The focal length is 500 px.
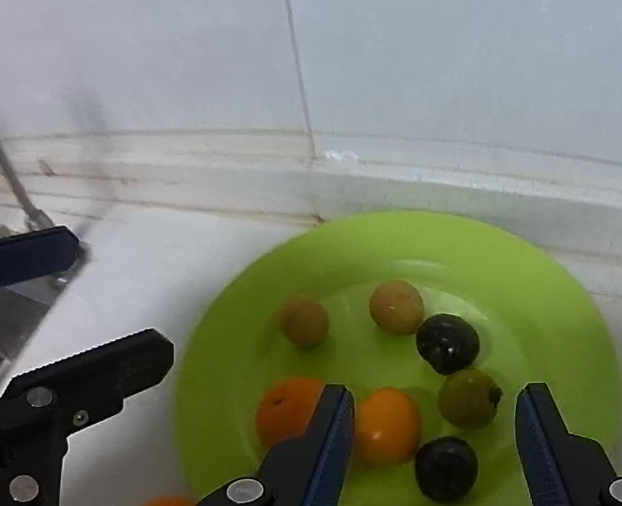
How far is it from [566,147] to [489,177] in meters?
0.050

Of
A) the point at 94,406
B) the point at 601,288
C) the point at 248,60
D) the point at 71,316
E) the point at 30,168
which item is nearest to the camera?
the point at 94,406

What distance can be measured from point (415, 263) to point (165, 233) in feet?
0.654

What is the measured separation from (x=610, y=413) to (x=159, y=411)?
228 millimetres

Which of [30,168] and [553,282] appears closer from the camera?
[553,282]

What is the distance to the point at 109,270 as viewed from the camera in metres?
0.358

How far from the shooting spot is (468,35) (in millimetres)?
228

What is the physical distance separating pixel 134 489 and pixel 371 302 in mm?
161

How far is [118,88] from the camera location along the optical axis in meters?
0.356

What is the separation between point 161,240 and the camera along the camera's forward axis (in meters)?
0.370

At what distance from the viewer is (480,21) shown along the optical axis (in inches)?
8.64

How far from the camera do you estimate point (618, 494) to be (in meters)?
0.063

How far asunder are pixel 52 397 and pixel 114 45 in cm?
30.2

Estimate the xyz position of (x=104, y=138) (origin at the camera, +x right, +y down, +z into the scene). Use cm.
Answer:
(-18.5, -9.7, 40.1)

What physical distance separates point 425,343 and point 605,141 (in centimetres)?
14.9

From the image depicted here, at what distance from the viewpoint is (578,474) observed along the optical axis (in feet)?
0.236

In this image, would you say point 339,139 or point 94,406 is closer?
point 94,406

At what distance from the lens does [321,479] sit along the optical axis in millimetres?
86

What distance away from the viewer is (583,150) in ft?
0.791

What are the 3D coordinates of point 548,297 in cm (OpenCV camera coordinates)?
(12.2, 2.3, 23.5)

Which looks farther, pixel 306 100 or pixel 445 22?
pixel 306 100

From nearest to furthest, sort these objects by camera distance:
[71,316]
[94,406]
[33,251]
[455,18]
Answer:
[94,406] → [33,251] → [455,18] → [71,316]

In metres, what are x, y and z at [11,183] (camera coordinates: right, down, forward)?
(-0.238, -0.053, 0.333)
